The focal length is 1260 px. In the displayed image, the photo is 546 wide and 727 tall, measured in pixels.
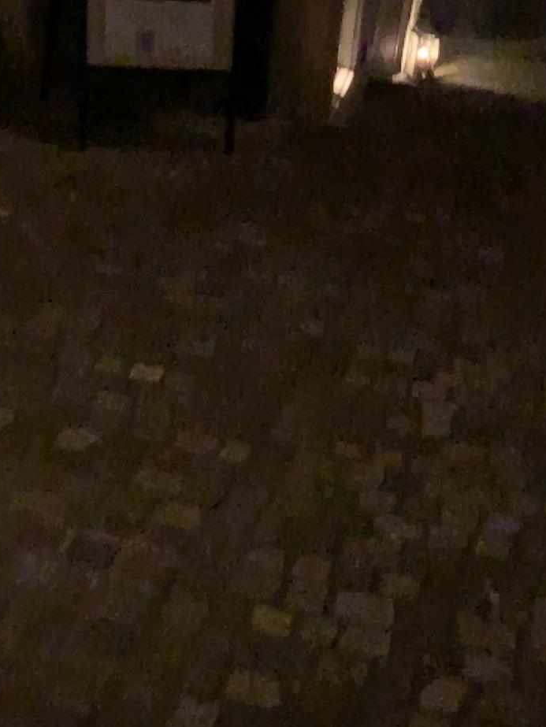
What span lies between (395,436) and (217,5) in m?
2.42

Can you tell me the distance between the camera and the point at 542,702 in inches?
80.6

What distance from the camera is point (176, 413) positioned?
2885mm

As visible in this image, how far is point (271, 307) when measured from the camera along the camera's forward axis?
3.51 m

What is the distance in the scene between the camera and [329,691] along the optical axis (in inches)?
79.8

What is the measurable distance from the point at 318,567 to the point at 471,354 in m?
1.18

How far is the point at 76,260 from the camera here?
364 cm

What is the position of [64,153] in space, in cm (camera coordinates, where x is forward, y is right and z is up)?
(454, -75, 75)

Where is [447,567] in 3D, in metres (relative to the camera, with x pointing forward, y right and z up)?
(2.41, 0.34, -0.39)

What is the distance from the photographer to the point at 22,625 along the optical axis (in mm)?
2108

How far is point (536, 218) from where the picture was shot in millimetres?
4558

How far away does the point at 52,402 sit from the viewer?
112 inches

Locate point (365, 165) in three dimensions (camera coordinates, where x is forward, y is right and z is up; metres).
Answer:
(4.81, 0.35, 0.74)

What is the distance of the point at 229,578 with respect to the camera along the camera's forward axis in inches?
91.0
